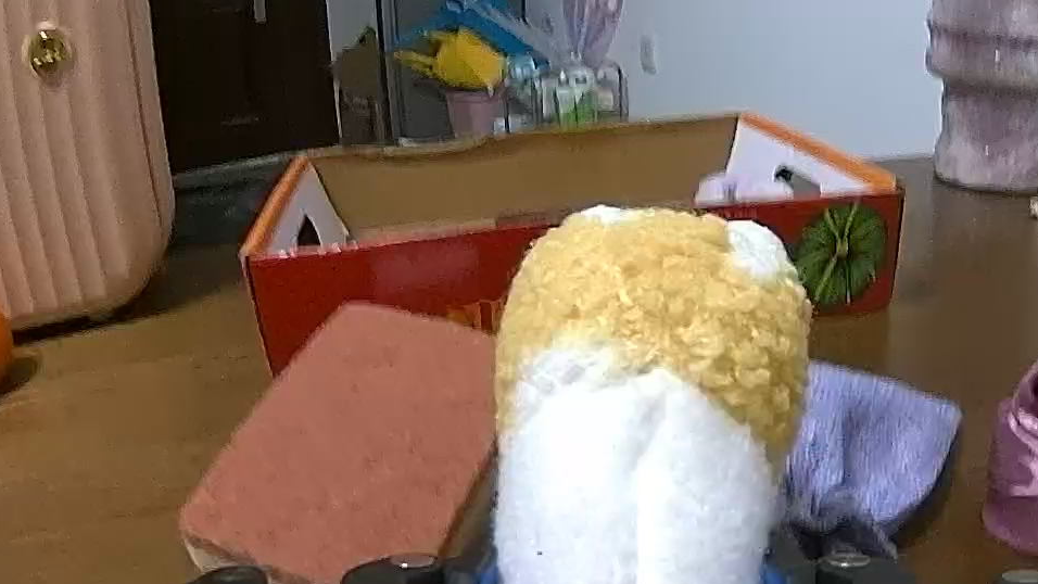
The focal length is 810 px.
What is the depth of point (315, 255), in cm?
33.9
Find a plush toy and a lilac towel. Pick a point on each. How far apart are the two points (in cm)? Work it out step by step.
Plush toy: pixel (652, 338), depth ≈ 12.2 cm
Lilac towel: pixel (875, 441), depth ≈ 27.0 cm
Gap across the image ≈ 8.9 cm
Depth gap = 27.0 - 12.2 = 14.8 cm
Straight-line distance = sqrt(gap across the image^2 + depth gap^2) = sqrt(8.9^2 + 14.8^2) = 17.3 cm
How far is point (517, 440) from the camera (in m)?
0.122
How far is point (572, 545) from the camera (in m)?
0.110
